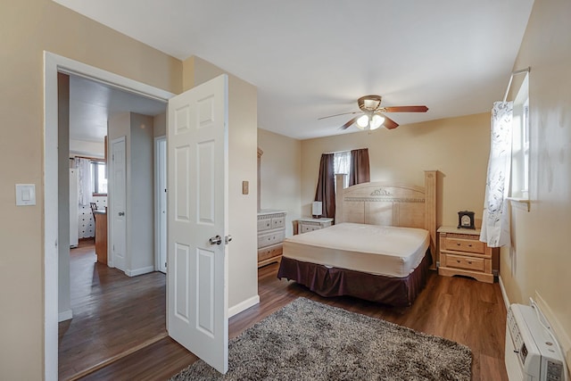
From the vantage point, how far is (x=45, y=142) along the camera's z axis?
159 centimetres

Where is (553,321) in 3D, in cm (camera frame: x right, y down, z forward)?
(128, 63, 122)

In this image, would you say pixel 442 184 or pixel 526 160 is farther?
pixel 442 184

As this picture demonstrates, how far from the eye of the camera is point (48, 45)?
1.62 meters

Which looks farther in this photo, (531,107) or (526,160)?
(526,160)

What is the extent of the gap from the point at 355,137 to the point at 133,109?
4.02 metres

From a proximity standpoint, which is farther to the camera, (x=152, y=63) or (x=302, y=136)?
(x=302, y=136)

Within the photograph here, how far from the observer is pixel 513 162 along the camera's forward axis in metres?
2.63

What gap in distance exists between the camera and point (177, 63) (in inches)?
92.6

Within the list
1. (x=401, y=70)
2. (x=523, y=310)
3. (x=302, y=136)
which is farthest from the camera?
(x=302, y=136)

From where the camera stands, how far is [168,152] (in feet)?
7.47

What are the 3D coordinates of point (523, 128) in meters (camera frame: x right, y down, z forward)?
(2.28, -0.59, 2.45)

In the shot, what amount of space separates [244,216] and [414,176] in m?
3.37

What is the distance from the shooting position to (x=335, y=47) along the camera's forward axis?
7.09 feet

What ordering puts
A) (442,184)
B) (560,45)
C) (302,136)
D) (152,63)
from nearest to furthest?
(560,45)
(152,63)
(442,184)
(302,136)

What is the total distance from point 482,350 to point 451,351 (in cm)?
27

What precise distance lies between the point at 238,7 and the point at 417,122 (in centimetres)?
396

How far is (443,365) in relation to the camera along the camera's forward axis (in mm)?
1879

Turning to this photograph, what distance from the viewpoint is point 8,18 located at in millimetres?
1473

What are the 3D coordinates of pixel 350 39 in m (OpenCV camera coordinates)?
(0.52, -1.20, 2.04)

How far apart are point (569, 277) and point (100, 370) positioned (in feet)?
9.28

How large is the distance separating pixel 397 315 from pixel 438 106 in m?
2.89

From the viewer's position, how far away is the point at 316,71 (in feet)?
8.52
